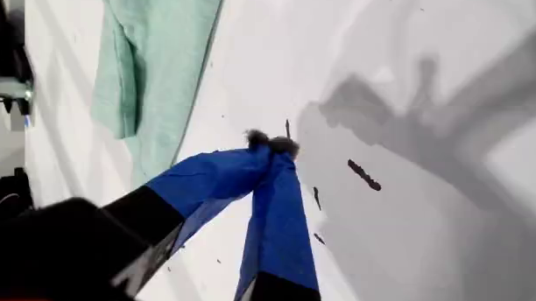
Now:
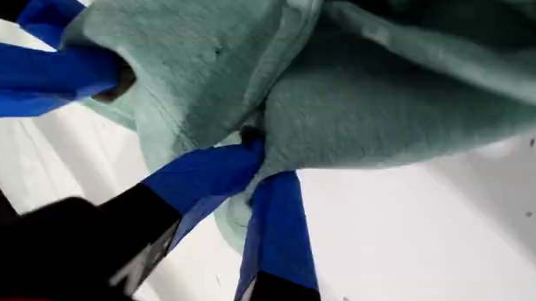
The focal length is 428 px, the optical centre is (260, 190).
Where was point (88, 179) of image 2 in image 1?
[59, 191]
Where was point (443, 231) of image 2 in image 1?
[204, 146]
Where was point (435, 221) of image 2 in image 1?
[200, 139]
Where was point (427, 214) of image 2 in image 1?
[195, 135]
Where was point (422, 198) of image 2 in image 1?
[191, 121]
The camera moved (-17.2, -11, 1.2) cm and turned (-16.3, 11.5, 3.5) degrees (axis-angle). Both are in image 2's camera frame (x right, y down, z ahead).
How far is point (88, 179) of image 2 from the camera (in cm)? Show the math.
In image 1: (59, 191)
Lens distortion: small
Corrected for the turn = (59, 191) rotated by (16.3, -11.5, -3.5) degrees = (-74, 75)
Parallax in x = -74 − 88 = -162 px
Pixels from centre = -74 − 260 = -334 px
Depth = (focal length × move right − pixels from centre × move ahead) ÷ parallax = (428 × (-17.2) − (-334) × 1.2) ÷ (-162) = (-7361.6 − (-400.8)) ÷ (-162) = -6960.8 ÷ (-162) = 43.0 cm
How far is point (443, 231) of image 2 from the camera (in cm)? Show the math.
In image 1: (204, 146)
Lens distortion: small
Corrected for the turn = (204, 146) rotated by (16.3, -11.5, -3.5) degrees = (98, 16)
Parallax in x = 98 − 443 = -345 px
Pixels from centre = 98 − 260 = -162 px
Depth = (focal length × move right − pixels from centre × move ahead) ÷ parallax = (428 × (-17.2) − (-162) × 1.2) ÷ (-345) = (-7361.6 − (-194.4)) ÷ (-345) = -7167.2 ÷ (-345) = 20.8 cm
